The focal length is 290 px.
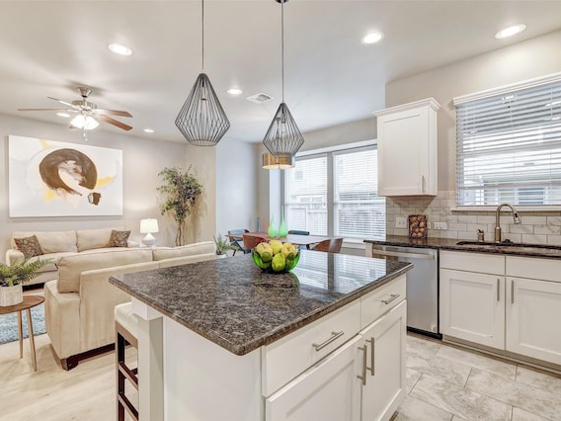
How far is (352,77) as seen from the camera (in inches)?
133

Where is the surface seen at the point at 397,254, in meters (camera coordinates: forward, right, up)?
(2.93, 1.14, -0.43)

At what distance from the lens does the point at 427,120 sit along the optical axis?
119 inches

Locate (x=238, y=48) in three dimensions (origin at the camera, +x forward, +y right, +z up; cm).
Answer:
(276, -40, 153)

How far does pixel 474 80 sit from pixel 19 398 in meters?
4.62

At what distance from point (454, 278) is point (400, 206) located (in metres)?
1.08

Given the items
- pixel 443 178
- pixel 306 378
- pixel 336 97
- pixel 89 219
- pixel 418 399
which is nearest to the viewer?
pixel 306 378

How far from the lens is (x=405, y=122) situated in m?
3.15

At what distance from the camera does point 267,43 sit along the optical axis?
8.78ft

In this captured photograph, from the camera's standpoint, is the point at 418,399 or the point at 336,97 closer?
the point at 418,399

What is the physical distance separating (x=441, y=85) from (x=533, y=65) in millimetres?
721

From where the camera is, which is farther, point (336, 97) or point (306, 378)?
point (336, 97)

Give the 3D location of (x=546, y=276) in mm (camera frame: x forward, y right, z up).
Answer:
(2245, 1942, -481)

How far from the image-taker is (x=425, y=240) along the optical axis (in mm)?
3016

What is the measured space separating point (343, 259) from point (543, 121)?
229 cm

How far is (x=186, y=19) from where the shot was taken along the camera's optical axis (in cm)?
231

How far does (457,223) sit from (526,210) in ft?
1.81

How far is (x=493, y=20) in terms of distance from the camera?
7.96 ft

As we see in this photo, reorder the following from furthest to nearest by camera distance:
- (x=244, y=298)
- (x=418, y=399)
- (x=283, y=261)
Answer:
(x=418, y=399), (x=283, y=261), (x=244, y=298)

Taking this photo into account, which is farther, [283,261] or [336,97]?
[336,97]

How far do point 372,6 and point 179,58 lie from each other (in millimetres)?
1842

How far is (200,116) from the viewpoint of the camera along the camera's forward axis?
5.96 feet

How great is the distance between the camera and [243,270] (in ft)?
5.50
